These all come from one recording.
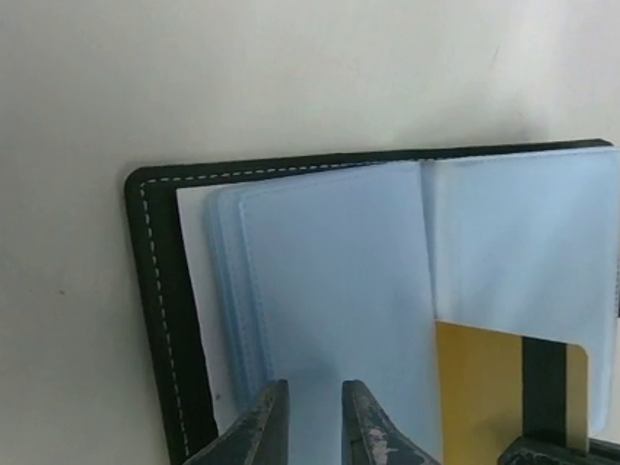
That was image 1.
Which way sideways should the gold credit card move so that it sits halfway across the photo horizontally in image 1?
Left
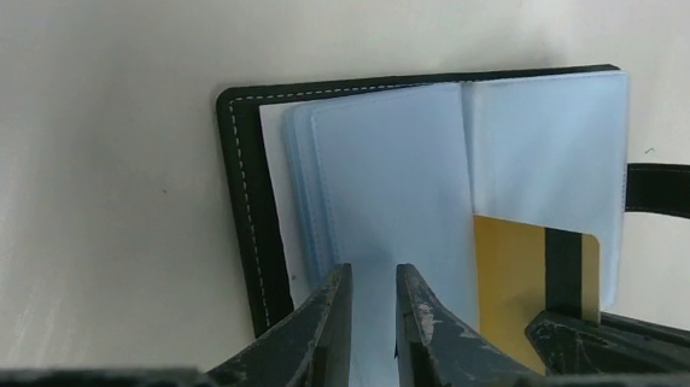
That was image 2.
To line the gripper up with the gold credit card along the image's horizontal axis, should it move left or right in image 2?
Right
